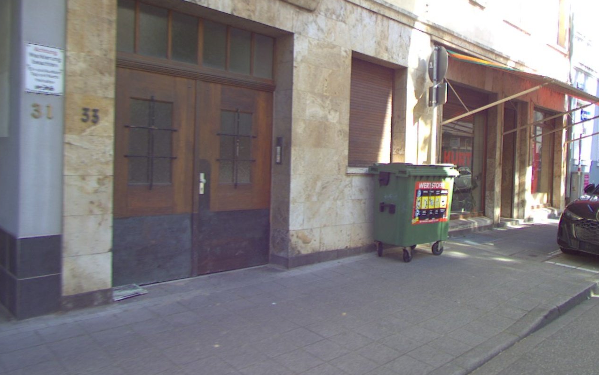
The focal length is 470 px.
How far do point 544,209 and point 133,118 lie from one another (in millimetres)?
10640

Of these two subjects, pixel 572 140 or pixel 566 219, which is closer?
pixel 566 219

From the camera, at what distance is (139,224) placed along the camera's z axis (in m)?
4.99

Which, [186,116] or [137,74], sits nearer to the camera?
[137,74]

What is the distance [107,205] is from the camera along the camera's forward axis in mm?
4404

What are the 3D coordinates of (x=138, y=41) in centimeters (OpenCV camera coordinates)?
(-165, -146, 488)

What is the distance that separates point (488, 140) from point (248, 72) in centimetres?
587

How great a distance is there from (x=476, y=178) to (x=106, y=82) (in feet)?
26.0

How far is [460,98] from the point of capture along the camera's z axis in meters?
9.04

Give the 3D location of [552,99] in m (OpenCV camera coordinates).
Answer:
(6.60, -2.21, 11.76)

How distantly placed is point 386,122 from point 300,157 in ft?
7.45

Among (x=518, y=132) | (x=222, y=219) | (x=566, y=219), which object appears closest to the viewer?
(x=222, y=219)

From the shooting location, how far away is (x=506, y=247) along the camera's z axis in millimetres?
7565

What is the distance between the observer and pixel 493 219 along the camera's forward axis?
9.82 meters

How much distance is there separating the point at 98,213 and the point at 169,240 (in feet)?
3.37

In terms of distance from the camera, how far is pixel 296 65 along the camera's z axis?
586 cm

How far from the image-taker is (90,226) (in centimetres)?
433

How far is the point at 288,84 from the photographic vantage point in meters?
5.91

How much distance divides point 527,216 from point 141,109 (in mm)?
9472

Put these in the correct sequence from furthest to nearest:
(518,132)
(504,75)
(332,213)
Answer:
1. (518,132)
2. (504,75)
3. (332,213)

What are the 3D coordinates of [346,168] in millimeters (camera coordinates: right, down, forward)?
(672, -259, 6568)

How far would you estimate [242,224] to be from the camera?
5.92 m

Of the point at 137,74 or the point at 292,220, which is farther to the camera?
the point at 292,220
